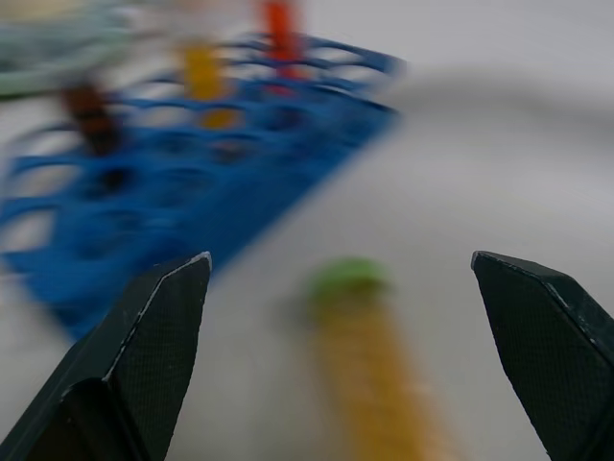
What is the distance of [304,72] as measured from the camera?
0.253 m

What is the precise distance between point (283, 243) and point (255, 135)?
5.9 centimetres

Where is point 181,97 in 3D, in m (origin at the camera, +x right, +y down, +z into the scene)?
(-0.077, -0.084, 0.234)

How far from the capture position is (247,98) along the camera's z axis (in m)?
0.234

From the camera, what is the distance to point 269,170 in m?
0.192

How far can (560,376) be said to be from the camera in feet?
0.221

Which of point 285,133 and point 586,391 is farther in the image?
point 285,133

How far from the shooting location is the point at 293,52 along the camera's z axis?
26.4 centimetres

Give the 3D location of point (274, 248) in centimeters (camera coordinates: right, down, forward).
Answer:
(-1.6, 0.8, 20.1)

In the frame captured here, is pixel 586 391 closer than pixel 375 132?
Yes

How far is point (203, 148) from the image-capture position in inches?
7.66

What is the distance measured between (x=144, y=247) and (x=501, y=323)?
12.9 cm

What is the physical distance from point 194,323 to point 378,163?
0.185m

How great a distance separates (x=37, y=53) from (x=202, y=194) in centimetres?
32.3

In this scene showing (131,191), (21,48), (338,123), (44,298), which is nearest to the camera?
(44,298)

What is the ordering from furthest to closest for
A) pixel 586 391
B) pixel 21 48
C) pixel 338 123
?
pixel 21 48
pixel 338 123
pixel 586 391

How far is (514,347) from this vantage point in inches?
3.25

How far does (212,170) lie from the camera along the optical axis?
0.590 feet

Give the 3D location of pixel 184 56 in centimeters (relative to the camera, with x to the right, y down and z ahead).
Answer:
(-6.8, -10.0, 21.2)

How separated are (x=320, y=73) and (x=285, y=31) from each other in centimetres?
3.9

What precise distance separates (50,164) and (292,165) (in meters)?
0.127

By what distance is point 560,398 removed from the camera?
6.8cm

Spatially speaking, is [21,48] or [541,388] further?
[21,48]
